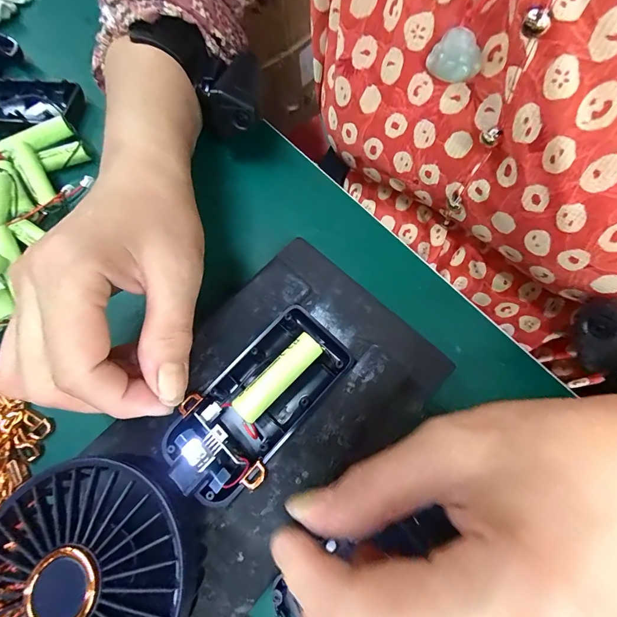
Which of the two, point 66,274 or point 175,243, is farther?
point 175,243

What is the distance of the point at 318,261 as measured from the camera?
207 millimetres

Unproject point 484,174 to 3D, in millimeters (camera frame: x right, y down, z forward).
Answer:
(95, -72, 182)

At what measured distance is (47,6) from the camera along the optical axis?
357 millimetres

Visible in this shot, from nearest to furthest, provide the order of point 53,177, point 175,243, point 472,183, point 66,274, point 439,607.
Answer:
point 439,607 → point 66,274 → point 175,243 → point 472,183 → point 53,177

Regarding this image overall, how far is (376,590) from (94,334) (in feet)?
0.413

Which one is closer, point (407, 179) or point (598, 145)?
point (598, 145)

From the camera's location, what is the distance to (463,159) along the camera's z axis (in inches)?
7.36

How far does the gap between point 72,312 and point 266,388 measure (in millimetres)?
85

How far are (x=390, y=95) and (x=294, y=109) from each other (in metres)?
0.408

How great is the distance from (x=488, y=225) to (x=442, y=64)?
0.285 feet

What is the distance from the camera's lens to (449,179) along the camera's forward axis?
0.198m

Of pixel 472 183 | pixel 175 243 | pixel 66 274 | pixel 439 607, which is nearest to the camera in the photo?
pixel 439 607

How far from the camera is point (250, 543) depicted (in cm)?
17.1

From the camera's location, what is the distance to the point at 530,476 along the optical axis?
0.093 m

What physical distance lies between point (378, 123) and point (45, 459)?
27.7 cm

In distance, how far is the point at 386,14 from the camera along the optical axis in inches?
6.83

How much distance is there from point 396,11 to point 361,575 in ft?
0.766

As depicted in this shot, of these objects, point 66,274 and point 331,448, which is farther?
point 331,448

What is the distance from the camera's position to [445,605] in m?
0.078

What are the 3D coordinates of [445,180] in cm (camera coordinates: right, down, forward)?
(8.1, -7.6, 20.0)

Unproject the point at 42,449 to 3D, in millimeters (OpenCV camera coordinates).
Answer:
(-154, 81, 206)

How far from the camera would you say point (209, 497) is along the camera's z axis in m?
0.157
